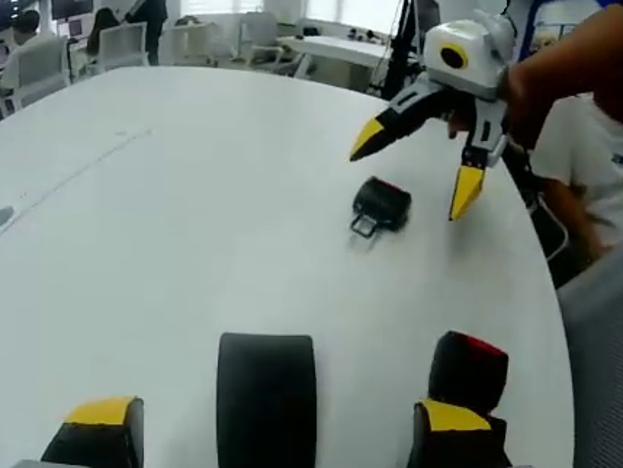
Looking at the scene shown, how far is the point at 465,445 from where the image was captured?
0.221ft

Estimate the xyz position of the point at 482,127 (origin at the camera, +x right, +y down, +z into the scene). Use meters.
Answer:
(0.163, -0.101, 0.245)

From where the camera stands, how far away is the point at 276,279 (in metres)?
0.217

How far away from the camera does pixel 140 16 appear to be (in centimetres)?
237.4

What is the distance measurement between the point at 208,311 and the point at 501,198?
44.3 cm

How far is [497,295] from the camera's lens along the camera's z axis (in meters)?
0.246

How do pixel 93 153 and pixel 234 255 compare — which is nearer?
pixel 234 255

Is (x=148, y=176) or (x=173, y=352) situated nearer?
(x=173, y=352)

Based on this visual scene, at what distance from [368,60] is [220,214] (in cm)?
233.6

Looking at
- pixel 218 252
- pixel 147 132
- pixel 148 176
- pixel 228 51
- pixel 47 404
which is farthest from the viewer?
pixel 228 51

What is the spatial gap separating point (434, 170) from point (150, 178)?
14.82 inches

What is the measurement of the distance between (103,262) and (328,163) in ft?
0.891

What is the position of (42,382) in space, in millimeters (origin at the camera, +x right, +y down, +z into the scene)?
(-160, 89, 115)

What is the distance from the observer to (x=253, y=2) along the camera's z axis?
13.062ft

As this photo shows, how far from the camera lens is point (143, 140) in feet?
1.175

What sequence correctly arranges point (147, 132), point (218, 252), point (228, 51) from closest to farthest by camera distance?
point (218, 252)
point (147, 132)
point (228, 51)

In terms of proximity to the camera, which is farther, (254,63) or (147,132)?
(254,63)

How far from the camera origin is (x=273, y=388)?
130mm

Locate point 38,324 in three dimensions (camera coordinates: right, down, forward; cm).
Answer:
(-18.6, 6.0, 14.2)

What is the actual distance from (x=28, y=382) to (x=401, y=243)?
1.033ft

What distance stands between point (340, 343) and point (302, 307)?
0.036m

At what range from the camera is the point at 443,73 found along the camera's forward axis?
0.849 feet

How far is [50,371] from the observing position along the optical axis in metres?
0.123
